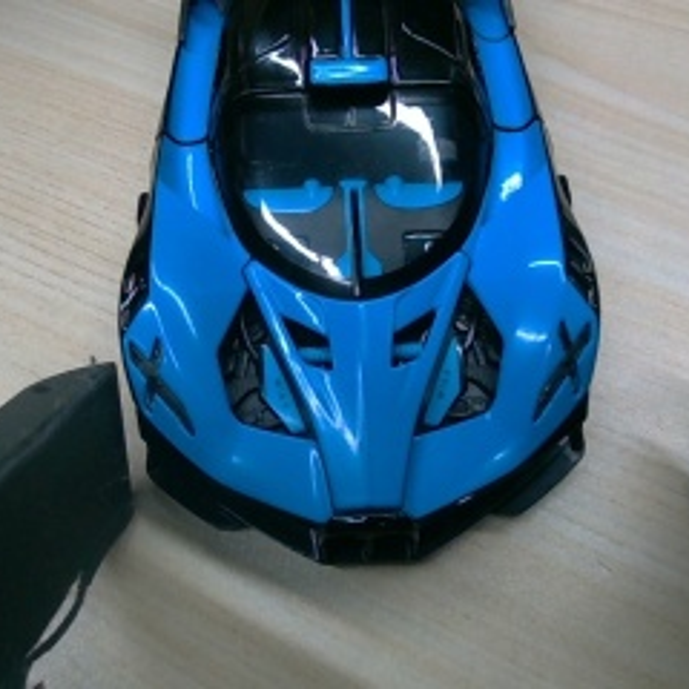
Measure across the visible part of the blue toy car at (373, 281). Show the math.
Real span ≈ 6.5 cm
Edges: (124, 281), (595, 281)
Apparent span = 595 - 124 = 471 px
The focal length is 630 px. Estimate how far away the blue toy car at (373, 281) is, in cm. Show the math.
Distance from the camera = focal length · real span / apparent span = 630 · 6.5 / 471 = 8.7 cm
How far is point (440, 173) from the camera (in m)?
0.090
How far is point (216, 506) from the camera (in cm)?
9.0
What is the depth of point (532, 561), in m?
0.093
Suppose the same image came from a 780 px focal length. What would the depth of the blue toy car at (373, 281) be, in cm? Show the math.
Distance from the camera = focal length · real span / apparent span = 780 · 6.5 / 471 = 10.8 cm
